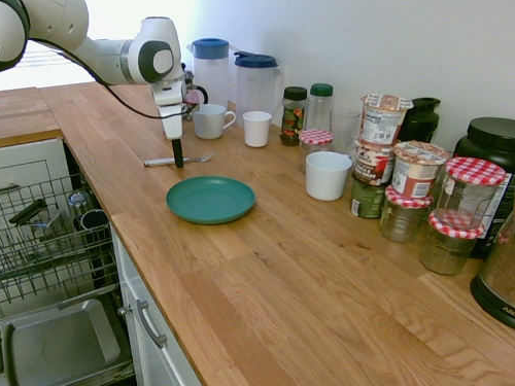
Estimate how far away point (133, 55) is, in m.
0.810
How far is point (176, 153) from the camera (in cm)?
100.2
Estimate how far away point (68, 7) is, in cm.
60.8
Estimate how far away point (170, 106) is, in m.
0.909
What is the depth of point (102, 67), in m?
0.853
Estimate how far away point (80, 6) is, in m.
0.631
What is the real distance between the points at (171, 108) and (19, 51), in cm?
42.8
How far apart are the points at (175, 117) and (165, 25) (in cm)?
19.6
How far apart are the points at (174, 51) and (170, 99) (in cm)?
10.7
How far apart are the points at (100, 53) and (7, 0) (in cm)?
37.6
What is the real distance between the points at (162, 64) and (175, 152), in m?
0.225
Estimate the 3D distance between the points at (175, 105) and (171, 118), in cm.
3.2
